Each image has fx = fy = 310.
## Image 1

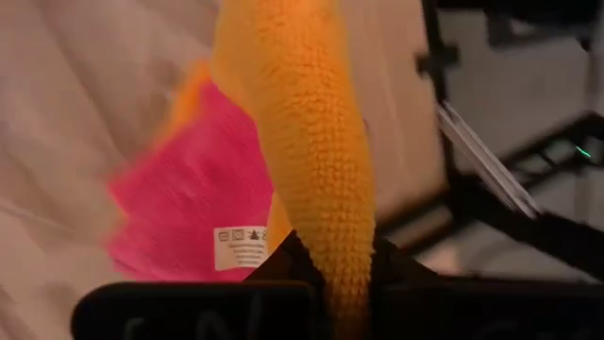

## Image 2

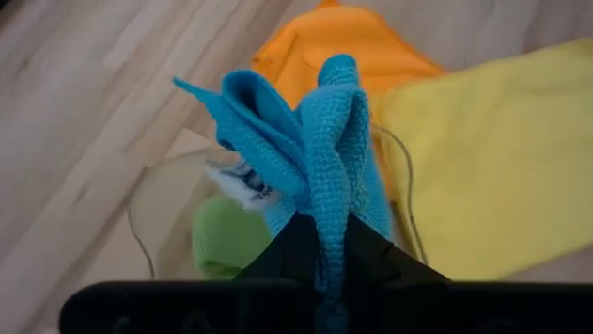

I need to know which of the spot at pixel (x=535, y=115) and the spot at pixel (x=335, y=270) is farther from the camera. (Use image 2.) Between the spot at pixel (x=535, y=115) and the spot at pixel (x=335, y=270), the one lying at greater depth is the spot at pixel (x=535, y=115).
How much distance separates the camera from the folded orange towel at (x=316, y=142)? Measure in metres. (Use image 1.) The distance from the camera to the folded orange towel at (x=316, y=142) is 0.078 m.
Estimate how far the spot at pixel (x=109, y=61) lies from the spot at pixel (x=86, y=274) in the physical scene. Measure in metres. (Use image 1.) In the real scene, the spot at pixel (x=86, y=274) and the spot at pixel (x=109, y=61) are separated by 0.190 m, point to point.
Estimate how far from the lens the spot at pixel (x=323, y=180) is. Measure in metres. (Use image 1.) The spot at pixel (x=323, y=180) sits 0.076 m from the camera.
